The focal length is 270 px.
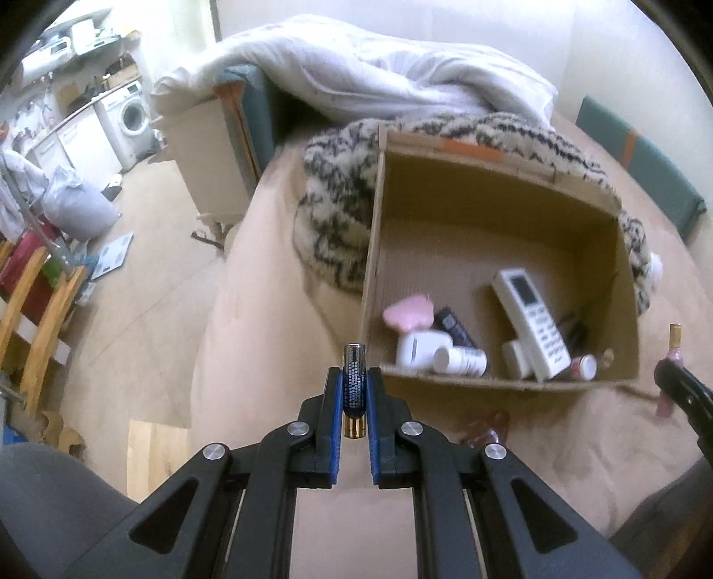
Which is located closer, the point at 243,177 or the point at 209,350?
the point at 209,350

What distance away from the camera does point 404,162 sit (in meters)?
0.220

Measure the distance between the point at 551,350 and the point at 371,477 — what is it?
204 millimetres

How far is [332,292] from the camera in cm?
30.4

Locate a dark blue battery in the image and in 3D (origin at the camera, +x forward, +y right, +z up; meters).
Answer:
(354, 387), at (0.106, 0.000, -0.034)

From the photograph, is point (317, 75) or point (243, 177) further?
point (243, 177)

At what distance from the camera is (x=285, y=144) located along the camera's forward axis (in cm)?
51.5

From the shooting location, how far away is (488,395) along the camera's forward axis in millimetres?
238

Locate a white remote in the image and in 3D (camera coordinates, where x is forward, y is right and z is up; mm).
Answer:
(530,320), at (227, 171, -17)

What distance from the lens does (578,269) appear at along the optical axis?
0.894ft

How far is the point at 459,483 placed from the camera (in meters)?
0.051

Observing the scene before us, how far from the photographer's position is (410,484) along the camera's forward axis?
2.49 inches

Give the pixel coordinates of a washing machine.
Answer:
(129, 115)

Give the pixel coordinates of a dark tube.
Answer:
(455,327)

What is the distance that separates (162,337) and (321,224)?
841 mm

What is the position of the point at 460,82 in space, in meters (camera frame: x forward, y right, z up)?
(0.493, 0.274, 0.566)

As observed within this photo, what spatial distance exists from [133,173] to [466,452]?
272.2 centimetres

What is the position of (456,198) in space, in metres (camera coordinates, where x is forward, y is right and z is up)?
(0.255, 0.107, 0.108)

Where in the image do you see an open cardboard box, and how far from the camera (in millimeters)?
(494,197), 238 millimeters

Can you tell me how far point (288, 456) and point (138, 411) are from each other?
97.2cm

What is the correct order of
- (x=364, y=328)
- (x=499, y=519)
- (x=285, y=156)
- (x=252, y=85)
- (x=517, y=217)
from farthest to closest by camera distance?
(x=285, y=156) → (x=252, y=85) → (x=517, y=217) → (x=364, y=328) → (x=499, y=519)

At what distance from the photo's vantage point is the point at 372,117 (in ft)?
1.524
